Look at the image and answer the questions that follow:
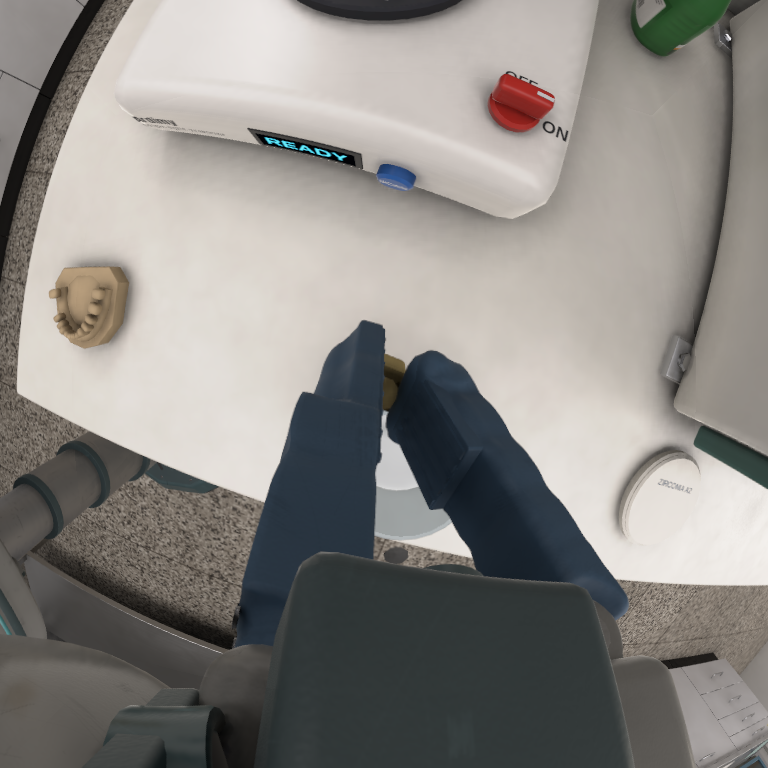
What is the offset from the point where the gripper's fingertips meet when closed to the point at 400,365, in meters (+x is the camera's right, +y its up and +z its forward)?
(0.010, -0.001, 0.003)

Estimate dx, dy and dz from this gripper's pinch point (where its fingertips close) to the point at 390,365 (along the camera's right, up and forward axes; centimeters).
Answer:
(0.6, -0.1, -0.6)

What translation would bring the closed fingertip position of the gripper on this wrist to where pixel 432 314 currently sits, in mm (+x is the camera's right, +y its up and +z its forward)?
(36, 39, 114)

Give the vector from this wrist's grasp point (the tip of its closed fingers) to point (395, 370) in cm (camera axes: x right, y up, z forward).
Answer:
(0.8, -0.3, -0.9)

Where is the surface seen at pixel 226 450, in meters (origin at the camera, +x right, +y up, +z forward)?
(-0.120, -0.051, 0.284)

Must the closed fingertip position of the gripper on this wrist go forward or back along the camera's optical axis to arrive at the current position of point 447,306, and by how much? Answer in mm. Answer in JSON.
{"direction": "forward", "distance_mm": 113}

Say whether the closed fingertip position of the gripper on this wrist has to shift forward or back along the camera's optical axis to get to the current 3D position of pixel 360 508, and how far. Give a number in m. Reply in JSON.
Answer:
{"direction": "back", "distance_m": 0.081}

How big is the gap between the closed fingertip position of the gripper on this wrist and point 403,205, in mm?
149

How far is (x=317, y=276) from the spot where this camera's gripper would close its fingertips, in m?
0.13

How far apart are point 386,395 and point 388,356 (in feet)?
0.13

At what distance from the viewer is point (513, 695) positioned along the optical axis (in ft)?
0.08

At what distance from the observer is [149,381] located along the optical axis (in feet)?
0.89

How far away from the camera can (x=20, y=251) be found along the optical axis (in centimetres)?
105.1

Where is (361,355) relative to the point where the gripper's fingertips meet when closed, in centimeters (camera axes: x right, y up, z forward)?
(-0.3, 0.0, -3.2)

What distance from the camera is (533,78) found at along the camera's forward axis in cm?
15.7

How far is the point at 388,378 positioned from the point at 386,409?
0.038ft

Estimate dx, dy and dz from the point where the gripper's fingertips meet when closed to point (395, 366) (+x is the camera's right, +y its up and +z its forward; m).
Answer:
(0.008, -0.002, -0.004)

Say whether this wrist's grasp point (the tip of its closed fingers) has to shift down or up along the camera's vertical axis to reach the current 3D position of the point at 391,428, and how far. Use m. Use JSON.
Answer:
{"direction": "down", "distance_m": 0.024}

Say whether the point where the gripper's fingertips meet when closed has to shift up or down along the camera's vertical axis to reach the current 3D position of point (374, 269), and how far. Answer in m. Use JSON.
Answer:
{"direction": "up", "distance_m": 0.068}
